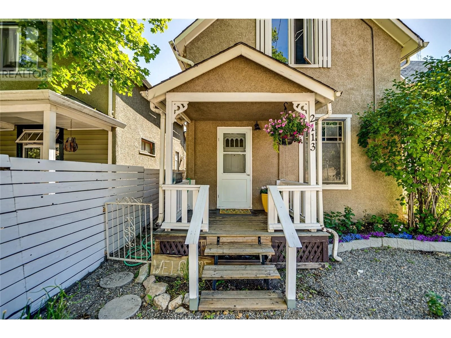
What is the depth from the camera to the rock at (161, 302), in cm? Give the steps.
Edge pixels: (153, 300), (170, 300)
Actual size across the line of sight ≈ 20.9 cm
Apparent size = 170 - 153 = 17 px
Focal length ≈ 190 px
Distance from the camera = focal length · actual size / apparent size = 190 · 20.9 / 17 = 233.6 cm
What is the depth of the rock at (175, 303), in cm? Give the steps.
Edge pixels: (167, 308), (183, 298)
Actual size across the line of sight ≈ 22.0 cm
Apparent size = √((183 - 167)² + (308 - 298)²) = 19 px
Distance from the camera = focal length · actual size / apparent size = 190 · 22.0 / 19 = 220.0 cm
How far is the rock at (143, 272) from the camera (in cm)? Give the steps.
Edge pixels: (148, 263), (140, 283)
Actual size across the line of sight ≈ 33.0 cm
Apparent size = √((148 - 140)² + (283 - 263)²) = 22 px
Distance from the camera = focal length · actual size / apparent size = 190 · 33.0 / 22 = 285.0 cm
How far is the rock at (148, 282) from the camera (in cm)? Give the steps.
Edge pixels: (143, 286), (154, 276)
Actual size across the line of sight ≈ 21.1 cm
Apparent size = √((154 - 143)² + (286 - 276)²) = 15 px
Distance from the camera = focal length · actual size / apparent size = 190 · 21.1 / 15 = 267.3 cm
